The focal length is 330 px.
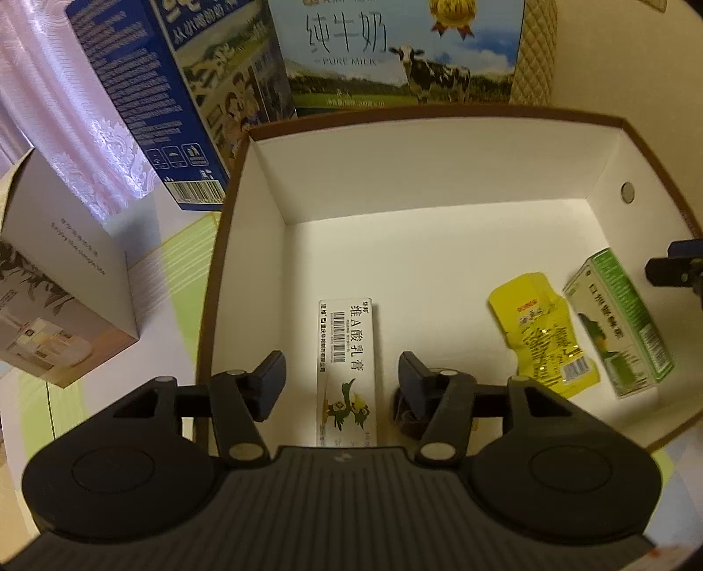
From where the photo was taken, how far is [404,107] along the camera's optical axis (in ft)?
0.69

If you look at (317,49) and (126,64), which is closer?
(126,64)

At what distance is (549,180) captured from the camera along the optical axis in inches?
10.42

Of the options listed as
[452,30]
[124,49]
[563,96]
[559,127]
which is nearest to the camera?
[124,49]

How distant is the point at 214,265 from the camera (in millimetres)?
163

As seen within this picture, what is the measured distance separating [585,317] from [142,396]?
0.30 metres

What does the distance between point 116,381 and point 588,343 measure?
431mm

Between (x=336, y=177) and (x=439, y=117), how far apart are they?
0.10 meters

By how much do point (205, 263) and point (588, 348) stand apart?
0.36 meters

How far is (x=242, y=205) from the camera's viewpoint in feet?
0.67

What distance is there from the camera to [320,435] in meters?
0.19

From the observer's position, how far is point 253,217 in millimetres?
223

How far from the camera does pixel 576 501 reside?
3.7 cm

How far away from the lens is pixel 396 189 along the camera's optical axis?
28.1cm

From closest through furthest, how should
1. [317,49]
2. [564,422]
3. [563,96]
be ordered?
[564,422] → [317,49] → [563,96]

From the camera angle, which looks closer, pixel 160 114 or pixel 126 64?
pixel 126 64

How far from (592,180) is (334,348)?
30.9cm

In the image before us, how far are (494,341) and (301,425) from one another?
0.16 m

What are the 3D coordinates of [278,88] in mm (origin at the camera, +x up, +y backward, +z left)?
(244, -362, 82)

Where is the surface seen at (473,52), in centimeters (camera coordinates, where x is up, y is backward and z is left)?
(23.5, -25.9, -13.5)

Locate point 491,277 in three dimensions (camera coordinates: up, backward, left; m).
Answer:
(0.001, -0.261, -0.127)

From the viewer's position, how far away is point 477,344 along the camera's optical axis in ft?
0.77

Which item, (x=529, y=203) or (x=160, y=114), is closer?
(x=160, y=114)
